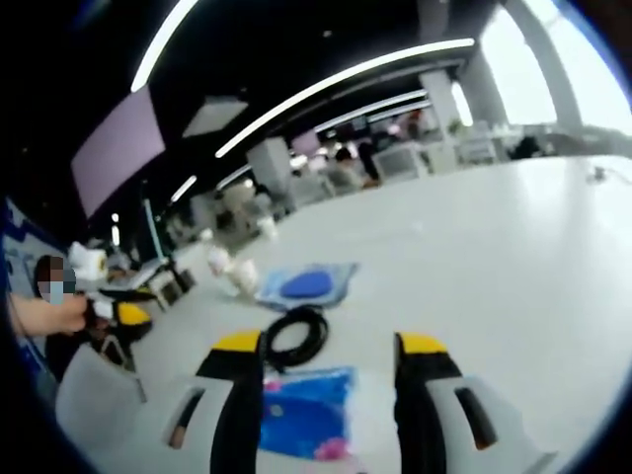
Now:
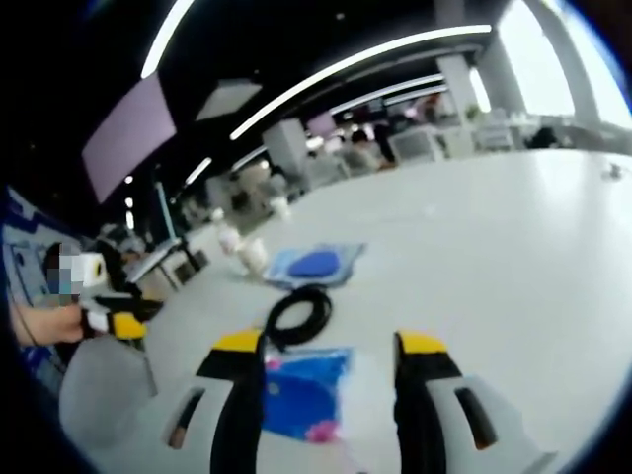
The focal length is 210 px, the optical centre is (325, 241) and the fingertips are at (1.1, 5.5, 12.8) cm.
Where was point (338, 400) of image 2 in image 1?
[345, 418]
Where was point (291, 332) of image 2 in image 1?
[289, 354]
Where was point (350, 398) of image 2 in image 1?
[357, 415]
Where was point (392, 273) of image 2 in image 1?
[386, 291]
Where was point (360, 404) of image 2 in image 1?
[367, 420]
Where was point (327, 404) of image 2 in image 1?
[334, 422]
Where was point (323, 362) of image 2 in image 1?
[325, 382]
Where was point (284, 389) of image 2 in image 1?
[288, 410]
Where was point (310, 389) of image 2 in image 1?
[315, 409]
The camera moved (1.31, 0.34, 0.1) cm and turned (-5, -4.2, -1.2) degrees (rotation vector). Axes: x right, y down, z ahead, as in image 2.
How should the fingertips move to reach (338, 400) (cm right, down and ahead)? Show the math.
In image 1: (345, 418)
Lens distortion: too large to triangulate
Estimated depth ≈ 13.9 cm
Right of the camera ≈ 1.1 cm
Down from the camera ≈ 13.4 cm
Offset = (right, down, depth) - fingertips = (1.1, 13.4, 13.9) - (1.1, 5.5, 12.8) = (0.0, 7.9, 1.1) cm
Would closing now pinch that exact spot? no
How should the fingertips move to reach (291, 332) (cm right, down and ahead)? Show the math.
In image 1: (289, 354)
Lens distortion: too large to triangulate
Estimated depth ≈ 25.2 cm
Right of the camera ≈ -4.3 cm
Down from the camera ≈ 11.8 cm
Offset = (right, down, depth) - fingertips = (-4.3, 11.8, 25.2) - (1.1, 5.5, 12.8) = (-5.4, 6.3, 12.4) cm
Would closing now pinch that exact spot? no
